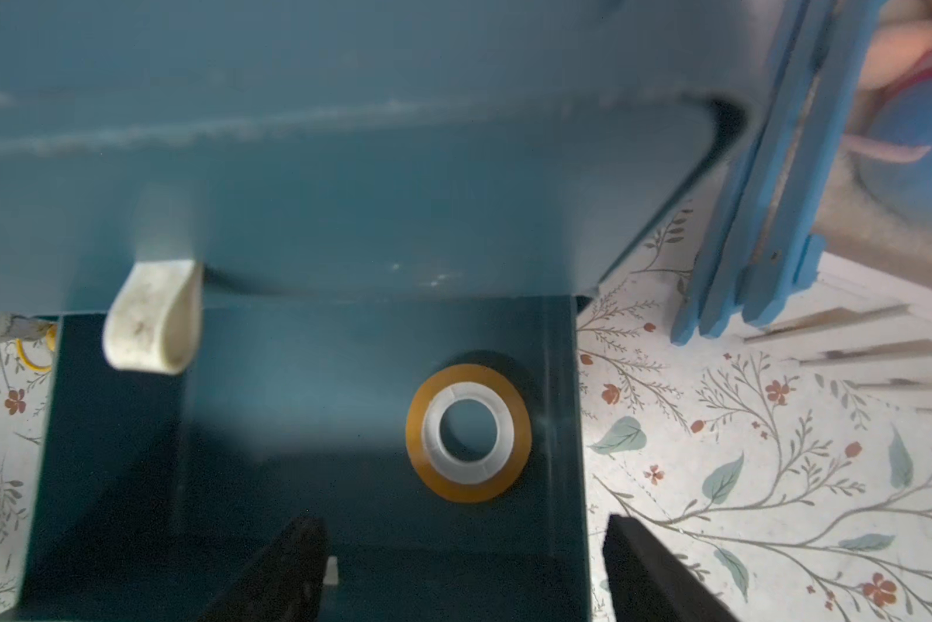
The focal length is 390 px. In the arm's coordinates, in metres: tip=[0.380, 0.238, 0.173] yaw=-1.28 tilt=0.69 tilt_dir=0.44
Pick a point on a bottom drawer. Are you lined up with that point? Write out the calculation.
Bottom drawer: at (185, 463)
Where the gripper would land if it went straight down: (487, 486)
Gap right in the picture ≈ -0.152 m
Gap up in the picture ≈ 0.005 m
Picture right, in the arm's axes = (cos(yaw), sin(yaw)) = (cos(-1.28), sin(-1.28)) = (0.287, -0.958)
Picture up, in the arm's axes = (-sin(yaw), cos(yaw)) = (0.958, 0.287)
Move = gap right × picture right + gap up × picture up = -0.152 × (0.287, -0.958) + 0.005 × (0.958, 0.287) = (-0.039, 0.147) m
New position = tip + move = (0.380, 0.238) + (-0.039, 0.147) = (0.341, 0.385) m
Distance to move = √((-0.039)² + 0.147²) = 0.152 m
Lined up (within 0.02 m)? 0.152 ≥ 0.02, so no
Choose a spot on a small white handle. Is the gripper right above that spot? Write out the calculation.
Small white handle: at (154, 319)
Where the gripper would land if it went straight down: (487, 486)
Gap right in the picture ≈ -0.055 m
Gap up in the picture ≈ 0.045 m
Picture right, in the arm's axes = (cos(yaw), sin(yaw)) = (cos(-1.28), sin(-1.28)) = (0.287, -0.958)
Picture up, in the arm's axes = (-sin(yaw), cos(yaw)) = (0.958, 0.287)
Move = gap right × picture right + gap up × picture up = -0.055 × (0.287, -0.958) + 0.045 × (0.958, 0.287) = (0.027, 0.066) m
New position = tip + move = (0.380, 0.238) + (0.027, 0.066) = (0.407, 0.304) m
Distance to move = √(0.027² + 0.066²) = 0.071 m
Lined up (within 0.02 m)? 0.071 ≥ 0.02, so no
